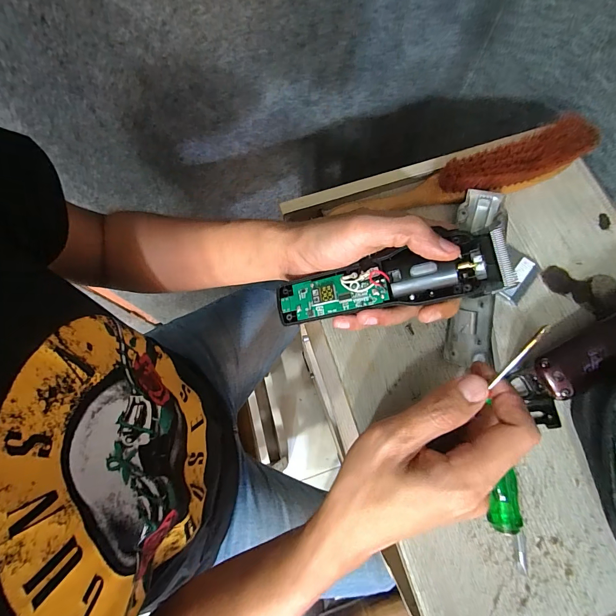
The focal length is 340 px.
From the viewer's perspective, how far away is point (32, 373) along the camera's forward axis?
20.5 centimetres

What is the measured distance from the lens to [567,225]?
31.3 centimetres

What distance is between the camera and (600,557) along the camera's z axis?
237 millimetres

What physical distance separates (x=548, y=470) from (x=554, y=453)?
14 millimetres

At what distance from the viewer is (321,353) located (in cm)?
55.6

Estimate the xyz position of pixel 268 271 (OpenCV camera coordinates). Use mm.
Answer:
(-35, -32, 295)

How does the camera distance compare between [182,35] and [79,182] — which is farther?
[79,182]

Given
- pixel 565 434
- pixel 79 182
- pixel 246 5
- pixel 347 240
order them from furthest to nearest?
pixel 79 182
pixel 246 5
pixel 565 434
pixel 347 240

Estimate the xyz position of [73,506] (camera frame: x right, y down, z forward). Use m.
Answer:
(-0.144, 0.122, 0.206)

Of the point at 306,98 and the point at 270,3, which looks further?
the point at 306,98

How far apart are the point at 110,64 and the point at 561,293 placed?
50.6 centimetres

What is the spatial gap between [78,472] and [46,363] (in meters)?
0.08

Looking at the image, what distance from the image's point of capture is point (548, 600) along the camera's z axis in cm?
23.1

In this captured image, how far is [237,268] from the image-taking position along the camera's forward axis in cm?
30.4

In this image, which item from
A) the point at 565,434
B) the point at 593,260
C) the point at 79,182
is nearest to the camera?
the point at 565,434

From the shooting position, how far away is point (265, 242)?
275 mm

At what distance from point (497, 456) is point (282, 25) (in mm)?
471

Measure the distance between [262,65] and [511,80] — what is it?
31.0cm

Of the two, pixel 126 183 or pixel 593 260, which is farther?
pixel 126 183

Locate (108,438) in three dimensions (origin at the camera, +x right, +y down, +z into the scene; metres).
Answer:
(-0.154, 0.101, 0.260)

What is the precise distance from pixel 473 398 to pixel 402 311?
7.7cm

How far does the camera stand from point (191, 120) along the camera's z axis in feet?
1.50

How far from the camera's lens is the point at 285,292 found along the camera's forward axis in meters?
0.27
